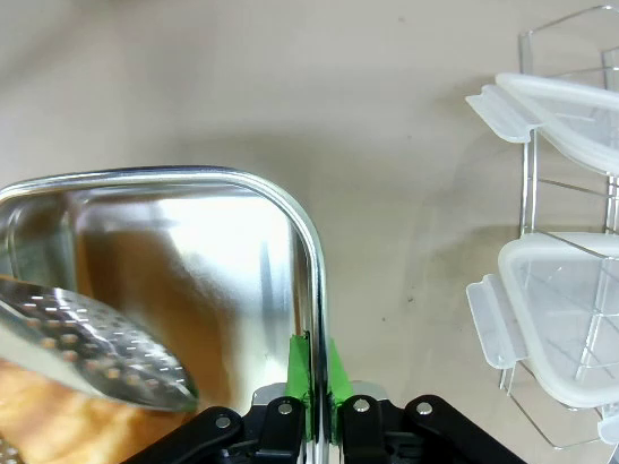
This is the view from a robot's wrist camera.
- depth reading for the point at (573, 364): 31.8 cm
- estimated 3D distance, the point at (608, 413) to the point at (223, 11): 35.3 cm
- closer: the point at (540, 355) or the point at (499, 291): the point at (540, 355)
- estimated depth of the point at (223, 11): 26.5 cm
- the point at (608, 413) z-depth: 16.2 cm
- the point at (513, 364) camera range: 18.2 cm
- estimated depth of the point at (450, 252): 29.9 cm
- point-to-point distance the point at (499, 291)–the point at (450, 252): 7.8 cm
